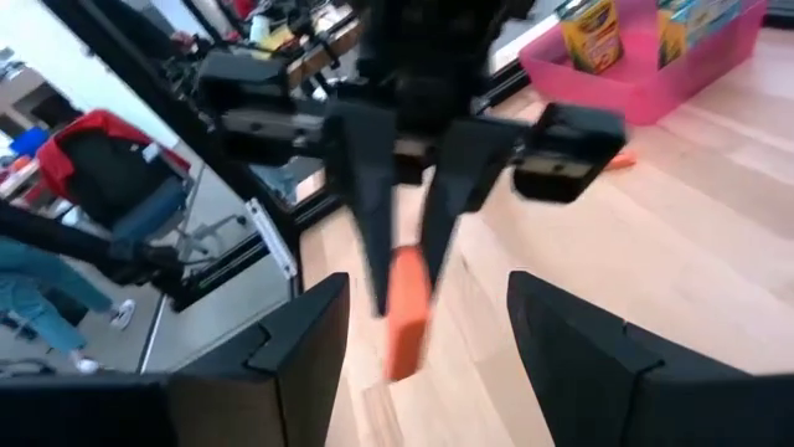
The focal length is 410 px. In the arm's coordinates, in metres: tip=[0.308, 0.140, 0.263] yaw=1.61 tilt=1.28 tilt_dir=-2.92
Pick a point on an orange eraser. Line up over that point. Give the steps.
Orange eraser: at (410, 278)
Going straight down, the gripper lands: below the picture
Gap right in the picture ≈ -0.013 m
Gap up in the picture ≈ 0.019 m
Picture right, in the arm's axes = (cos(yaw), sin(yaw)) = (cos(1.61), sin(1.61)) = (-0.039, 0.999)
Picture up, in the arm's axes = (-sin(yaw), cos(yaw)) = (-0.999, -0.039)
Move = gap right × picture right + gap up × picture up = -0.013 × (-0.039, 0.999) + 0.019 × (-0.999, -0.039) = (-0.018, -0.014) m
Target = tip + move = (0.308, 0.140) + (-0.018, -0.014) = (0.290, 0.126) m
Length of the move = √((-0.018)² + (-0.014)²) = 0.023 m
Already lined up (within 0.02 m)? 0.023 ≥ 0.02, so no
